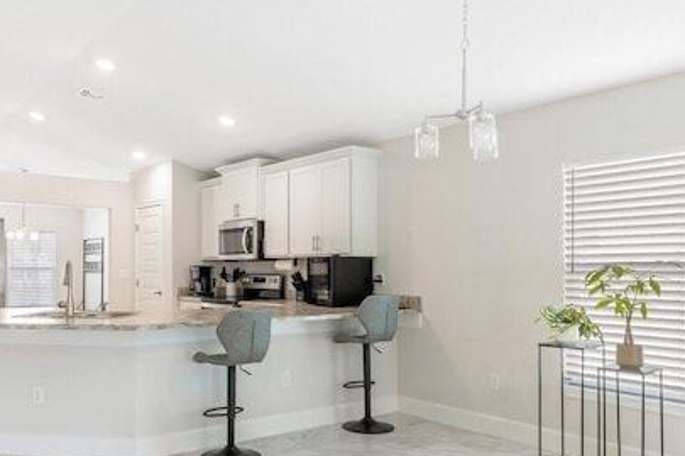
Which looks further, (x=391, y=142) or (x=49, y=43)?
(x=391, y=142)

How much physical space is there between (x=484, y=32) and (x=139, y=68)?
8.70 ft

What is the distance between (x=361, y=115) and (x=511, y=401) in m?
2.47

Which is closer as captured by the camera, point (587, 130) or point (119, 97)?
point (587, 130)

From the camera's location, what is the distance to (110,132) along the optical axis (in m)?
6.56

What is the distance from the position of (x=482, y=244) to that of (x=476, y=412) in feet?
4.27

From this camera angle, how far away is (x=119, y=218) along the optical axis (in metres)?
8.46

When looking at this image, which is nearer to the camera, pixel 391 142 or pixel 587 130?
pixel 587 130

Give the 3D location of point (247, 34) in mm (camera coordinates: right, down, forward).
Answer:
(-614, -1234, 4082)

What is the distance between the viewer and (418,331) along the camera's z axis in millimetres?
5352

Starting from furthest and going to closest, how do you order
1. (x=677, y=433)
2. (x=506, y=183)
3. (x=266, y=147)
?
(x=266, y=147) > (x=506, y=183) > (x=677, y=433)

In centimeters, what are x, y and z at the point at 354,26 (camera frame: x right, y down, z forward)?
(6, -118, 382)

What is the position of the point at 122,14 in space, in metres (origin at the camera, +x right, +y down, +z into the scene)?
(-1.43, -1.38, 4.06)

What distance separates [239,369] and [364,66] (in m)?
2.29

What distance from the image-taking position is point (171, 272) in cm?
722

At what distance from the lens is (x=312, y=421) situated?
486 centimetres

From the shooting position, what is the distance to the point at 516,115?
15.5 ft

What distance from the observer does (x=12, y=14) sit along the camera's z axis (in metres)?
3.91

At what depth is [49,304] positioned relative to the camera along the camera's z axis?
10708mm

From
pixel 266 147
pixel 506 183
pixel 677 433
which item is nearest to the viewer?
pixel 677 433

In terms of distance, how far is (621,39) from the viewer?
357 cm

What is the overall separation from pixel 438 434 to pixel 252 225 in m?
2.83

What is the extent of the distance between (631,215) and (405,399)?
239 cm
